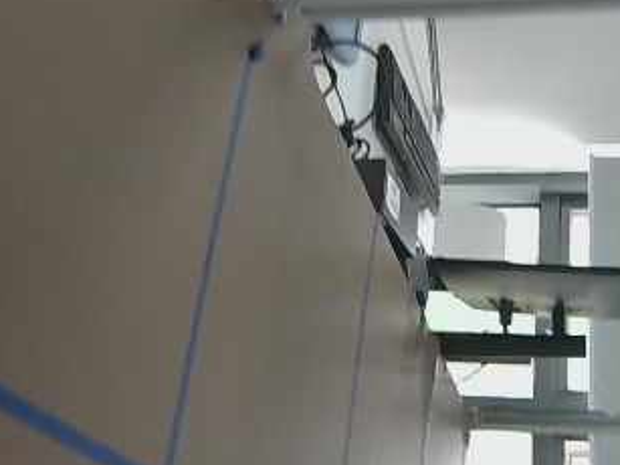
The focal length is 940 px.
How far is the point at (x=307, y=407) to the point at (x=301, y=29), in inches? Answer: Approximately 13.4 inches
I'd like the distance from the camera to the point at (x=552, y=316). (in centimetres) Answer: Approximately 149.5 centimetres
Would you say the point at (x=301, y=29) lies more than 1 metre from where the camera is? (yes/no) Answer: No
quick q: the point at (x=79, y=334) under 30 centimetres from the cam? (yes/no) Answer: No
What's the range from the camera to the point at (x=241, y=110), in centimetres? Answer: Approximately 71.7 centimetres
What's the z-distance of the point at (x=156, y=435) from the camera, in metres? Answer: Approximately 0.588 metres
